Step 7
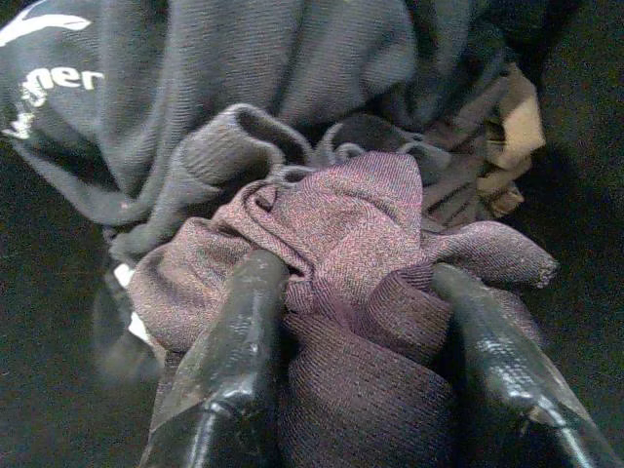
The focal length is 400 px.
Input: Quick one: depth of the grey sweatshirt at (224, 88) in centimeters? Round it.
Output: 11
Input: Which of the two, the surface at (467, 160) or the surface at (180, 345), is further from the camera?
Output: surface at (467, 160)
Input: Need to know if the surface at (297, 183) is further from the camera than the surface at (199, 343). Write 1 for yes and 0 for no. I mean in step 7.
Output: 1
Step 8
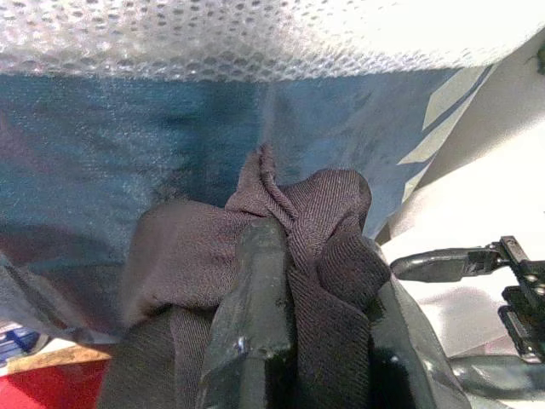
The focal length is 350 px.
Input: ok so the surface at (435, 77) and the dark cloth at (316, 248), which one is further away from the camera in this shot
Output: surface at (435, 77)
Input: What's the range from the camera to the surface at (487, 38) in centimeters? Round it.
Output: 25
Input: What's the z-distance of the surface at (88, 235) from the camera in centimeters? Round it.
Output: 28
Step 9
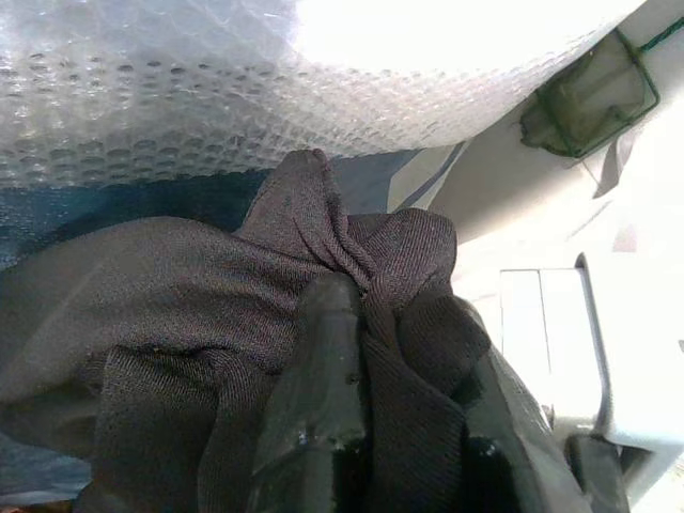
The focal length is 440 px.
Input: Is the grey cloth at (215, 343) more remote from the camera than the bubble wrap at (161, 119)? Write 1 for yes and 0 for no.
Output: 0
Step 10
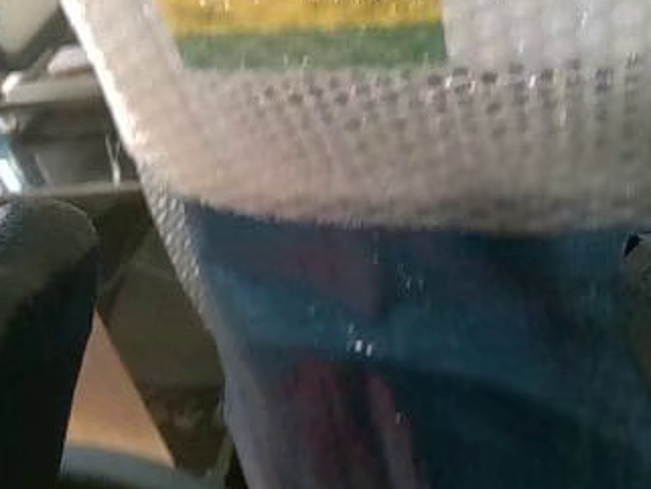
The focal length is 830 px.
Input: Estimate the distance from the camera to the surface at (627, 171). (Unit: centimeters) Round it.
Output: 24
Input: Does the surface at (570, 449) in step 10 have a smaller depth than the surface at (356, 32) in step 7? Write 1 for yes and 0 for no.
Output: 0
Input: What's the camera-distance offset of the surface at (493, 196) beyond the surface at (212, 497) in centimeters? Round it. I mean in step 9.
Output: 35
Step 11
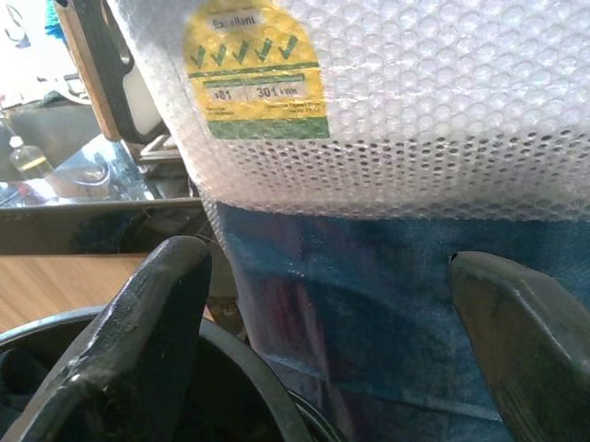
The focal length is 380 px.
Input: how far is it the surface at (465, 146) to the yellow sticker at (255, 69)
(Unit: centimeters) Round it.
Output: 12
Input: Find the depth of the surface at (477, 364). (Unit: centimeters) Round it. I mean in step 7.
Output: 6
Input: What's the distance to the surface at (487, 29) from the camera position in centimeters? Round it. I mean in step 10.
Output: 21
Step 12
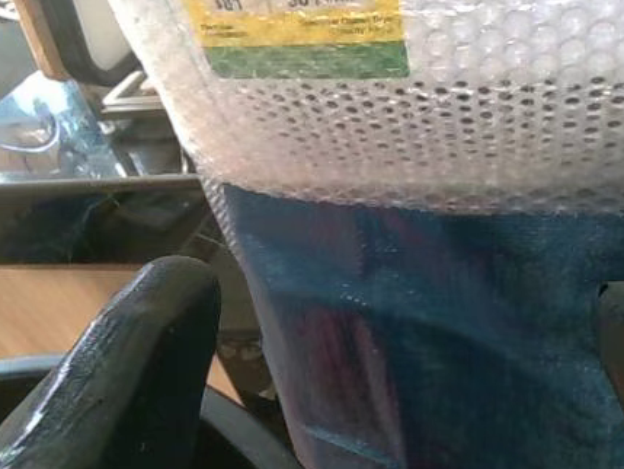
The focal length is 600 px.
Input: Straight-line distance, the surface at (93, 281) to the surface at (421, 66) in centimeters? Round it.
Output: 44
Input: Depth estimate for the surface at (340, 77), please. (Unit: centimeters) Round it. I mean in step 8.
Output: 23
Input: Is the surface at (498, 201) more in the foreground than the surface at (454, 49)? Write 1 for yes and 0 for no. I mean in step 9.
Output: 0
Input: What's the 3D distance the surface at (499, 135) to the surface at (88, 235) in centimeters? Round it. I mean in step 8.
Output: 48
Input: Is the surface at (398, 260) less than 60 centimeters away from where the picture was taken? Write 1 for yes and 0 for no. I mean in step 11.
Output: 1
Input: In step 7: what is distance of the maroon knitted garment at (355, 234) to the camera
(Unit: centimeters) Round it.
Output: 9
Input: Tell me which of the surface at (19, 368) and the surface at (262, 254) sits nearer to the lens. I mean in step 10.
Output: surface at (19, 368)
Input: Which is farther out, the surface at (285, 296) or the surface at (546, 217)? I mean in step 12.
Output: surface at (285, 296)
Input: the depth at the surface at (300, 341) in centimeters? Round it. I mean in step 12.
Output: 37
